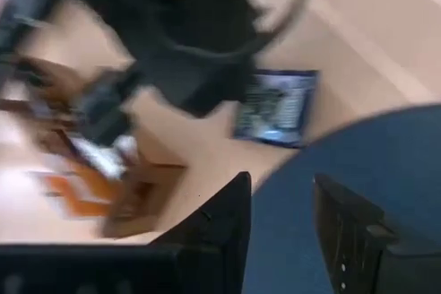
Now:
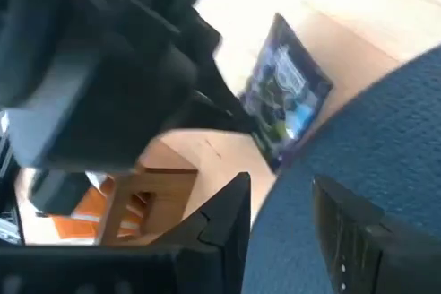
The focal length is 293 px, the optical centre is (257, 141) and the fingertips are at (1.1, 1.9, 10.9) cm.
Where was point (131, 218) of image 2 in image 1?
[131, 202]
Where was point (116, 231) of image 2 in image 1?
[118, 213]
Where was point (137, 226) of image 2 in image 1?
[134, 209]
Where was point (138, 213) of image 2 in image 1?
[136, 199]
